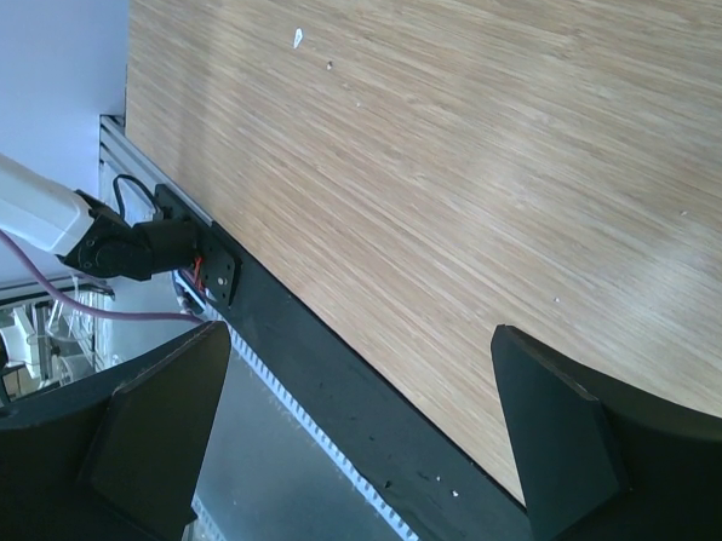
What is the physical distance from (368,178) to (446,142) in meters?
0.077

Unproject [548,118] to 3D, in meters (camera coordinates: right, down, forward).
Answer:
(0.107, -0.087, 0.269)

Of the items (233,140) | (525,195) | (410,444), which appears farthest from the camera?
(233,140)

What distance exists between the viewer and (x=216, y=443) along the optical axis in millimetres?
666

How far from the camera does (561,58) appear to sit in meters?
0.258

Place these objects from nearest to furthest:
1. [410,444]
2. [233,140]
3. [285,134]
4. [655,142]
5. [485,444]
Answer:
[655,142] → [485,444] → [410,444] → [285,134] → [233,140]

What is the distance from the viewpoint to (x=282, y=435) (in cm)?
53.4

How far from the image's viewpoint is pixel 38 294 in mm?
827

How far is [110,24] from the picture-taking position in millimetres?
672

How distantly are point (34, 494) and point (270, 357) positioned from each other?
46.5 centimetres

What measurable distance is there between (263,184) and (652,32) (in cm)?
34.5

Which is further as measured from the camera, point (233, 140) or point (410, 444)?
point (233, 140)

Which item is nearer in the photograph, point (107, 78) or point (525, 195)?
point (525, 195)

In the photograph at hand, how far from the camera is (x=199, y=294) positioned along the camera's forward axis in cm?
61.0

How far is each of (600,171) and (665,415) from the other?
0.215m

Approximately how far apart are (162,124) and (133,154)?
0.350 feet

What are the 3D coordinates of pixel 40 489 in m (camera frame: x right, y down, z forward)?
(-0.043, 0.030, 0.064)

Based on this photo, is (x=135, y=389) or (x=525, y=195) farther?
(x=525, y=195)

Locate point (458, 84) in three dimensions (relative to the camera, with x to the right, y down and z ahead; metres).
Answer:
(0.063, -0.120, 0.305)

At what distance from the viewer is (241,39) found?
0.454 m

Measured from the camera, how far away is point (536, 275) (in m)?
0.294

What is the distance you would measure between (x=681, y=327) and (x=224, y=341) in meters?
0.231

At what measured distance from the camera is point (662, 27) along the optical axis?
0.736ft
